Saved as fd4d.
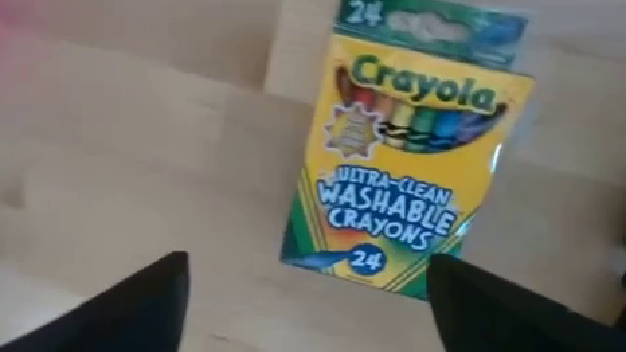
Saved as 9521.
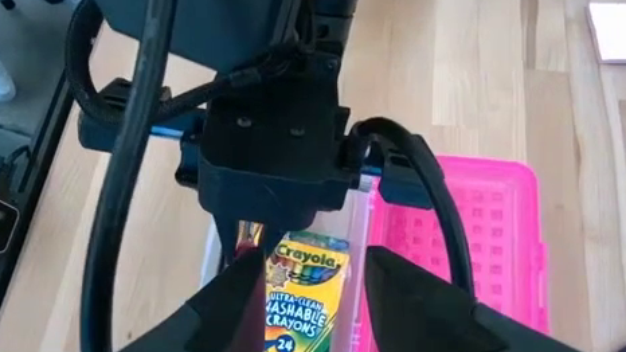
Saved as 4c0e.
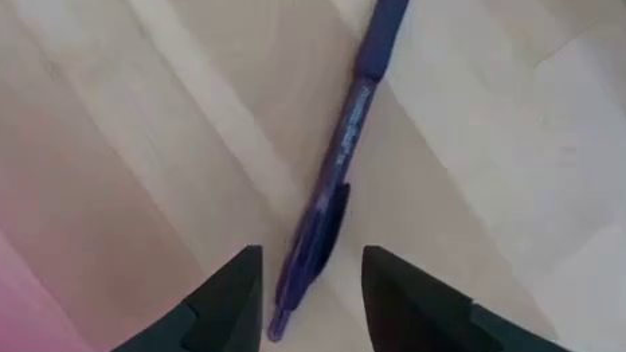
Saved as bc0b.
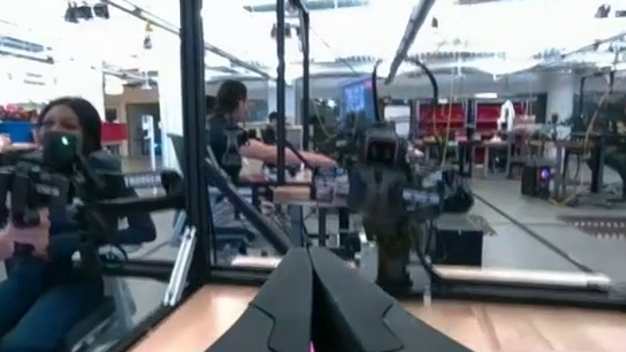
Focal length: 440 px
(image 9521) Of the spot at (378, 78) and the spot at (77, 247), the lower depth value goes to the spot at (77, 247).
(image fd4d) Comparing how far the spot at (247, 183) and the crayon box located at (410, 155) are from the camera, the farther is the spot at (247, 183).
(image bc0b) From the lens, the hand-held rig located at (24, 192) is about 65.8 cm away.
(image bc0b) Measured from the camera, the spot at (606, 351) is 57.9 cm away.
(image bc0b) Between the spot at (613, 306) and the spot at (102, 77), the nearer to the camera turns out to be the spot at (613, 306).
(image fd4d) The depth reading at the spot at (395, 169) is 16.7 cm.
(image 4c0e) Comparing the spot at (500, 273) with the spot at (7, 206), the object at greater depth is the spot at (500, 273).
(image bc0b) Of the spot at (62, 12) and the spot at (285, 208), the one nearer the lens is the spot at (285, 208).
